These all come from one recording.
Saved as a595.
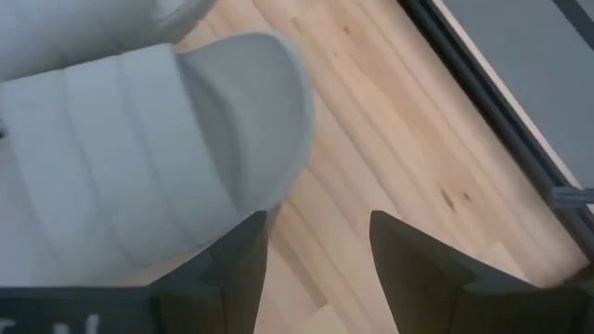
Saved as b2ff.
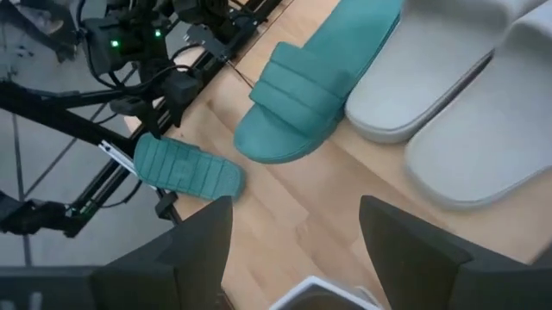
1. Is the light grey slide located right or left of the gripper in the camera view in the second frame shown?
Right
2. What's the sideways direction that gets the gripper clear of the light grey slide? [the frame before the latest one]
Right
